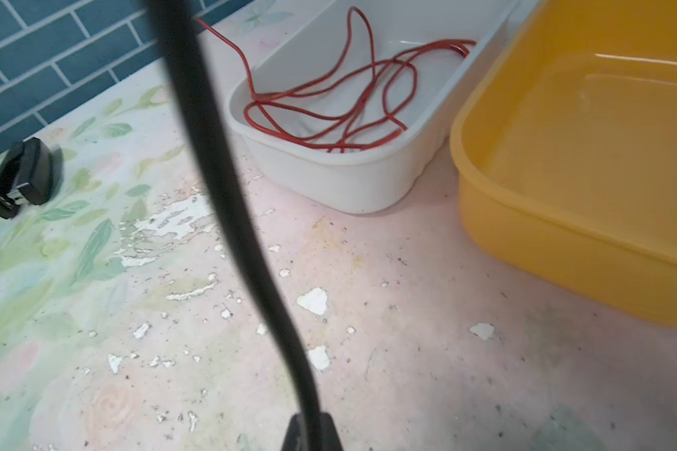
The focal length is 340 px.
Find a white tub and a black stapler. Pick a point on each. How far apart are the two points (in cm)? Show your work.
White tub: at (418, 8), depth ≈ 34.8 cm
Black stapler: at (22, 179), depth ≈ 35.6 cm
Difference in the image plane ≈ 43.9 cm
Depth difference = 35.6 - 34.8 = 0.8 cm
Distance = √(difference in the image plane² + depth difference²) = √(43.9² + 0.8²) = 43.9 cm
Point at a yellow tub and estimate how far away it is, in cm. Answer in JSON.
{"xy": [618, 133], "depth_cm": 24.4}
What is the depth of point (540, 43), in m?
0.261
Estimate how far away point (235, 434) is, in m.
0.191
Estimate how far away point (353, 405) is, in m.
0.185
